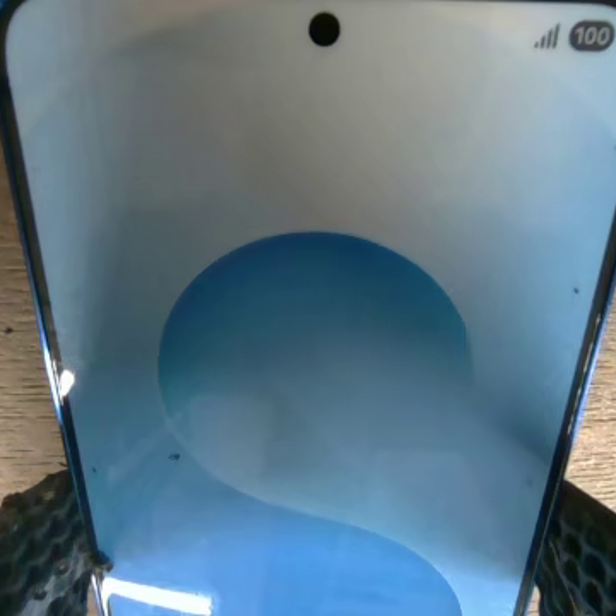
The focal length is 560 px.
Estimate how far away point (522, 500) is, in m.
0.084
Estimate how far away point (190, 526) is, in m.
0.088
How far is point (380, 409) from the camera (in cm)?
7.8
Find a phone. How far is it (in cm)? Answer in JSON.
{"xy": [329, 177], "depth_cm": 6.5}
